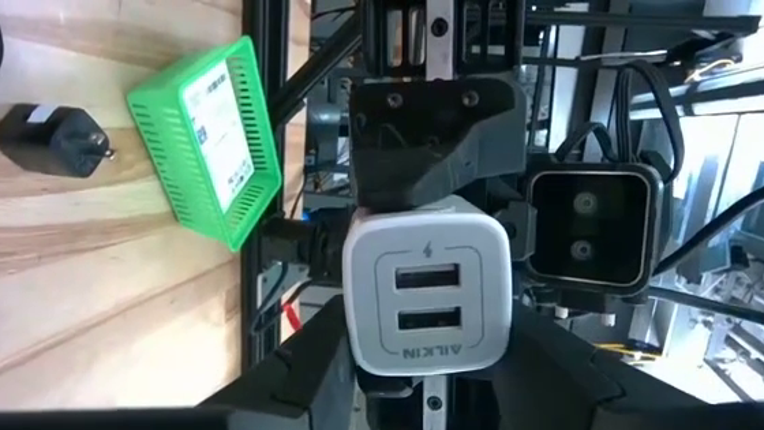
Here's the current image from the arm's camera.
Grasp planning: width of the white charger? 0.032 meters
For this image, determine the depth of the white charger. 0.085 meters
